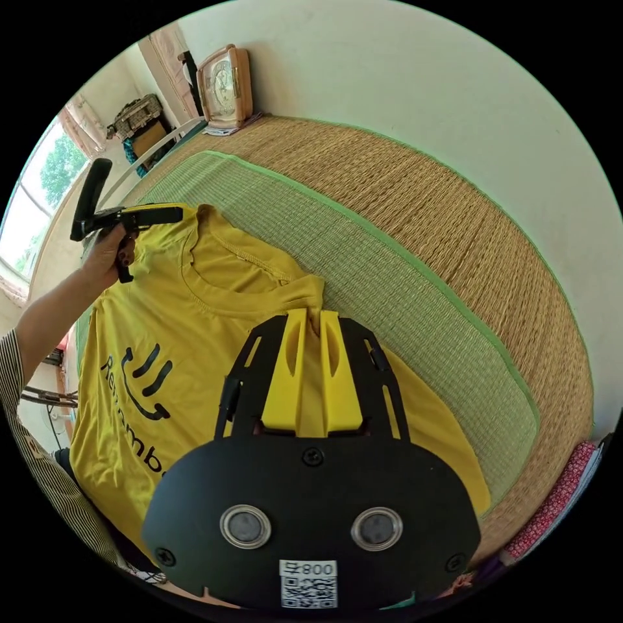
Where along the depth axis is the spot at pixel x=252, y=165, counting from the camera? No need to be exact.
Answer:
The depth is 11 in.
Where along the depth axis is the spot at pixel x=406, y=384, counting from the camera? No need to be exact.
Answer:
The depth is 6 in.
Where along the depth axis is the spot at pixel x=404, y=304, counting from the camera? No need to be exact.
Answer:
The depth is 7 in.
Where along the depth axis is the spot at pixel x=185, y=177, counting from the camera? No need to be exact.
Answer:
The depth is 12 in.
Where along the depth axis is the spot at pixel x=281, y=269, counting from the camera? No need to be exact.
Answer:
The depth is 8 in.
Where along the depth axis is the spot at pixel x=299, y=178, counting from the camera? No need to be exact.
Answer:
The depth is 10 in.
